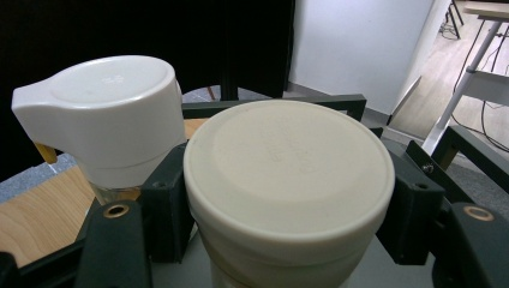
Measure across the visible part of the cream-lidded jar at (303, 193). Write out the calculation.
Physical span ≈ 5.1 cm
Endpoints: (187, 193), (391, 193)
Span in pixels = 391 - 187 = 204 px
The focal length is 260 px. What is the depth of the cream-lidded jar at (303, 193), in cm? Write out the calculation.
Depth = focal length × physical span / span in pixels = 260 × 5.1 / 204 = 6.5 cm
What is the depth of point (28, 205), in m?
0.347
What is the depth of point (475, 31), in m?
3.446
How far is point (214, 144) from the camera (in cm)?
7.7
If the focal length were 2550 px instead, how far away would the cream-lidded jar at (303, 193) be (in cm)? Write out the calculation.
Depth = focal length × physical span / span in pixels = 2550 × 5.1 / 204 = 63.8 cm
